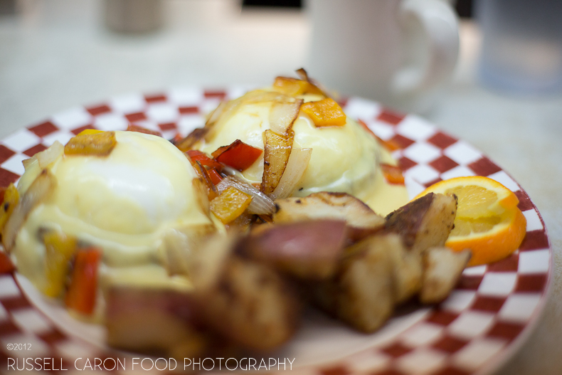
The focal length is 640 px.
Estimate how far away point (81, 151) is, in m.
0.277
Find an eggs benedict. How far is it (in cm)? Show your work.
Pixel: (105, 209)
Endpoints: (3, 239), (197, 188)
Span in pixels = √((197 − 3)² + (239 − 188)²) = 201 px
Real span ≈ 8.3 cm
Depth = focal length × real span ÷ span in pixels = 640 × 8.3 ÷ 201 = 26.4 cm
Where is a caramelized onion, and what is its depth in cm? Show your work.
Pixel: (28, 206)
Endpoints: (3, 245), (50, 172)
Span in pixels = √((50 − 3)² + (245 − 172)²) = 87 px
Real span ≈ 3.6 cm
Depth = focal length × real span ÷ span in pixels = 640 × 3.6 ÷ 87 = 26.5 cm
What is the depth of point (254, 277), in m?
0.220
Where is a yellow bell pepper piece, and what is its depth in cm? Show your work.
Pixel: (57, 261)
Endpoints: (54, 297), (60, 233)
Span in pixels = √((60 − 54)² + (297 − 233)²) = 64 px
Real span ≈ 2.5 cm
Depth = focal length × real span ÷ span in pixels = 640 × 2.5 ÷ 64 = 25.0 cm
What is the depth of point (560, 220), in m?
0.327
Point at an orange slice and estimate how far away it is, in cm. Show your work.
Pixel: (483, 218)
Endpoints: (454, 178), (509, 254)
Span in pixels = √((509 − 454)² + (254 − 178)²) = 94 px
Real span ≈ 4.1 cm
Depth = focal length × real span ÷ span in pixels = 640 × 4.1 ÷ 94 = 27.9 cm
